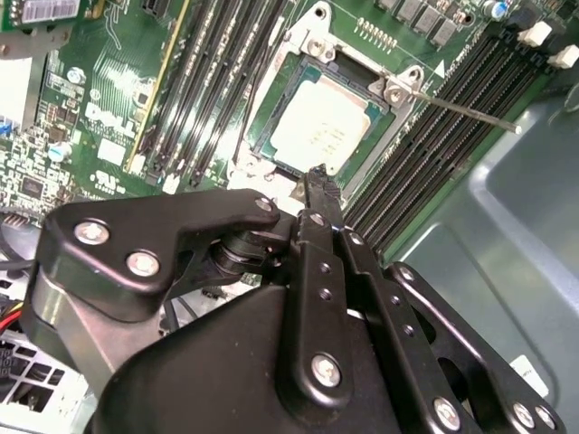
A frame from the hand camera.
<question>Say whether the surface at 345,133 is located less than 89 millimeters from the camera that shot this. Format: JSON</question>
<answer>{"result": false}</answer>
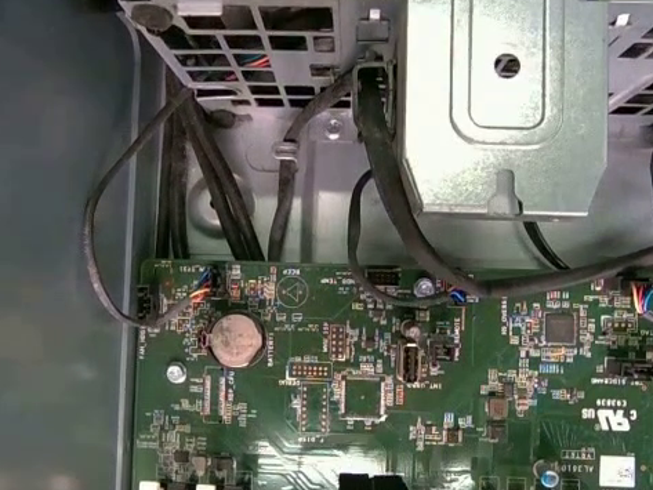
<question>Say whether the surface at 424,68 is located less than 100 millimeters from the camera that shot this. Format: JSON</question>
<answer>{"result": false}</answer>
